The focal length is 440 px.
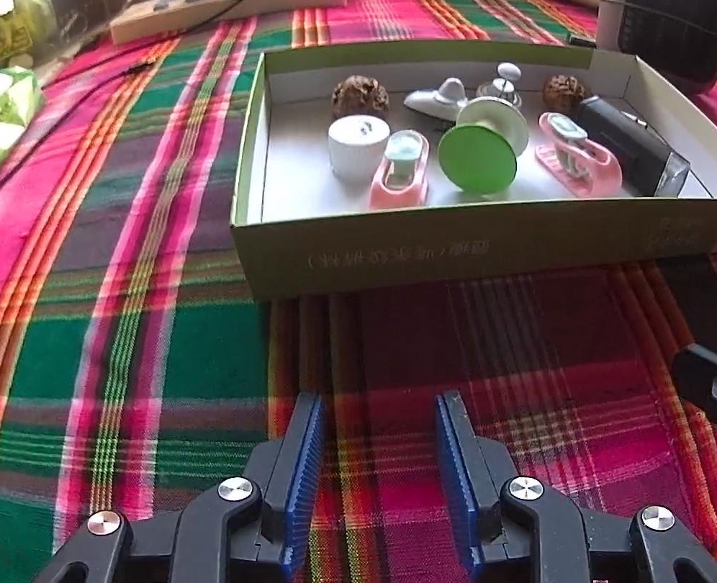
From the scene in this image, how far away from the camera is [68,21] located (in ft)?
1.311

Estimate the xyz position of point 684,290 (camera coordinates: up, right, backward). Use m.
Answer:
(0.000, 0.138, -0.151)

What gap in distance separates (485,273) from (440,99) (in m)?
0.094

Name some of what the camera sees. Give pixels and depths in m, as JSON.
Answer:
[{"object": "plaid cloth", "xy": [104, 349], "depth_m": 0.145}]

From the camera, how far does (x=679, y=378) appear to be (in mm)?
117

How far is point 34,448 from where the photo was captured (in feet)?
0.393

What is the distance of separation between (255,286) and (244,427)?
45 millimetres

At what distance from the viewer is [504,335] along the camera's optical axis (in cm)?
14.3

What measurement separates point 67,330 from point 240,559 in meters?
0.132

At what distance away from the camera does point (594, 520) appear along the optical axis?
0.224 feet

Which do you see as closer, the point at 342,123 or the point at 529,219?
the point at 529,219

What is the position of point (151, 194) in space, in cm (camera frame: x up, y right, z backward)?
(4.7, -10.2, -19.7)

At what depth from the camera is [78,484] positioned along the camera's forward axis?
0.114 meters

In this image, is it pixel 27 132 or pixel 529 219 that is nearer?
pixel 529 219

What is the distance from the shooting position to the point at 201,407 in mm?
131

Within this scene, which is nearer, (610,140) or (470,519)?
(470,519)

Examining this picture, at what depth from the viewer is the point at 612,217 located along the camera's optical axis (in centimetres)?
13.4

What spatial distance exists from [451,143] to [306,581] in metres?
0.160
